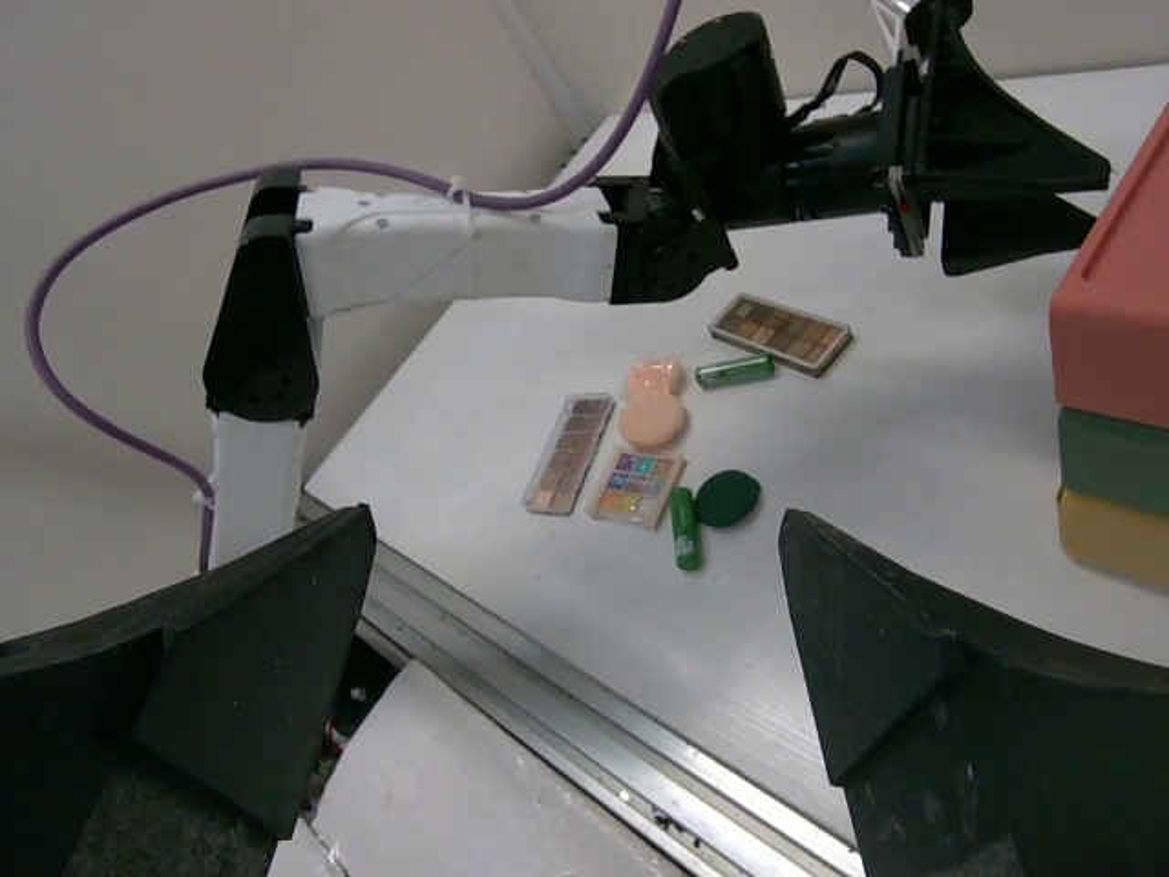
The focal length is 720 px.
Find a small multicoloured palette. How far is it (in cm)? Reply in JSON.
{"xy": [634, 485], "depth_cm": 61.9}
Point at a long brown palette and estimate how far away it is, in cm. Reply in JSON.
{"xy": [806, 342], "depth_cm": 62.0}
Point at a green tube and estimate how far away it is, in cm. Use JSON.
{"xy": [687, 539], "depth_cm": 54.8}
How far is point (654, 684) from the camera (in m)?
0.51
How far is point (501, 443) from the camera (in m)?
0.74
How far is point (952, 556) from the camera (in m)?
0.46
